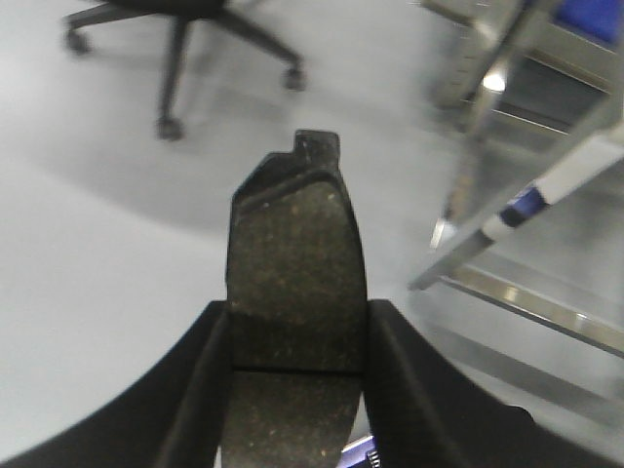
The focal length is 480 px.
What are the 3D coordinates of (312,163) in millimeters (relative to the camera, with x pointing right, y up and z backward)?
(3, 11, -108)

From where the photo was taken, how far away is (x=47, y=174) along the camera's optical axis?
1.16 meters

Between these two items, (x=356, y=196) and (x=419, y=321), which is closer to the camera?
(x=419, y=321)

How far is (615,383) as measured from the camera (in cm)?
106.6

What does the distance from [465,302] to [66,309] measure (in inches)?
35.07

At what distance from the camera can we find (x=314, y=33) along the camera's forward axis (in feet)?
4.53

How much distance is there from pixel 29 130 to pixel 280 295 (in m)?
1.30

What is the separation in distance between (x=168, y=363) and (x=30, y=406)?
3.596ft

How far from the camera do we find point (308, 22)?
4.572 feet

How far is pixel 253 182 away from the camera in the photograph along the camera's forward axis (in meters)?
0.11

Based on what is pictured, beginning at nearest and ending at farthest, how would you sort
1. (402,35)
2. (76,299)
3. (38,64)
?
(76,299) → (38,64) → (402,35)

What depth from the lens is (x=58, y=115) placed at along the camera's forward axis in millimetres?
1226

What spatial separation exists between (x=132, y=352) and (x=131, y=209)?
0.33 meters

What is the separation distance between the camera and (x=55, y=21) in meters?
1.34

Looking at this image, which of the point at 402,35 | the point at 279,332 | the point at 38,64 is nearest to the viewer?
the point at 279,332

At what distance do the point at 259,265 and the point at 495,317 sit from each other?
43.99 inches

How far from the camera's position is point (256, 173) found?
0.373 feet

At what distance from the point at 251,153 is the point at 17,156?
56.3cm

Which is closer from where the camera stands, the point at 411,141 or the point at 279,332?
the point at 279,332

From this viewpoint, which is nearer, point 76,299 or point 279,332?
point 279,332

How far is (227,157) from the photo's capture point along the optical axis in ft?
3.99

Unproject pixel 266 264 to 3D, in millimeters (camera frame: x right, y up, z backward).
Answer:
(-8, -12, -109)

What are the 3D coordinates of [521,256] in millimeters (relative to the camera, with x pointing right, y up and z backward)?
(533, -105, -1169)
